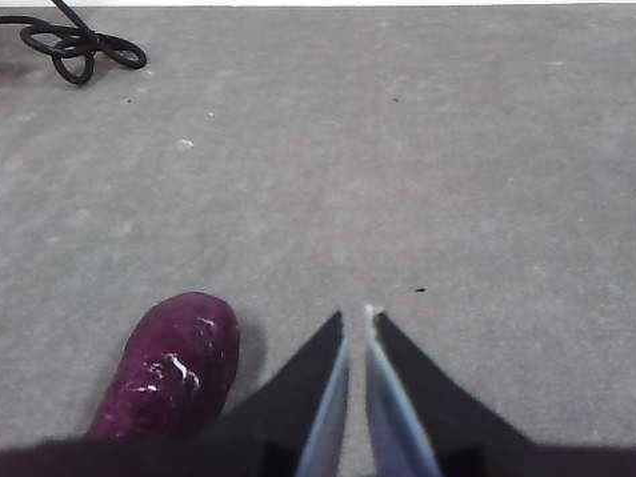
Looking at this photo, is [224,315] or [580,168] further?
[580,168]

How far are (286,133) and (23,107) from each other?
0.747ft

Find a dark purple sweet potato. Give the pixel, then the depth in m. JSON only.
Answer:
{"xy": [170, 363], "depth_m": 0.229}

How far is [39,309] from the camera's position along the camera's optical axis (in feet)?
1.046

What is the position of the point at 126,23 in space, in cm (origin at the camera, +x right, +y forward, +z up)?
(-21.9, 69.7, 24.7)

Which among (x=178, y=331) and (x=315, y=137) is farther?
(x=315, y=137)

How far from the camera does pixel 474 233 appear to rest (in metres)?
0.353

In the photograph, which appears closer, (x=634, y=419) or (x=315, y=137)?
(x=634, y=419)

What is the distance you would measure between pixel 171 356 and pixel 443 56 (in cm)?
46.3

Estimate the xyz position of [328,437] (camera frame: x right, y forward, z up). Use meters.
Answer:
(0.002, 0.098, -0.032)

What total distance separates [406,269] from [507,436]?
0.250m

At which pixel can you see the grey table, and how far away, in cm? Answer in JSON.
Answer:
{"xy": [487, 145], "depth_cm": 43.9}

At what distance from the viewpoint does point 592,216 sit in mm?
362

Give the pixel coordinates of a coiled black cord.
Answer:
(71, 40)

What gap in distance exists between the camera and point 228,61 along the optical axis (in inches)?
23.35

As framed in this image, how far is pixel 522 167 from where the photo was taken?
411 mm

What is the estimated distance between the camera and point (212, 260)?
0.344 metres

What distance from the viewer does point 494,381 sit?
0.266 m

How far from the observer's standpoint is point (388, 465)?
0.102 meters

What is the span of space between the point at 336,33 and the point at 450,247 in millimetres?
391
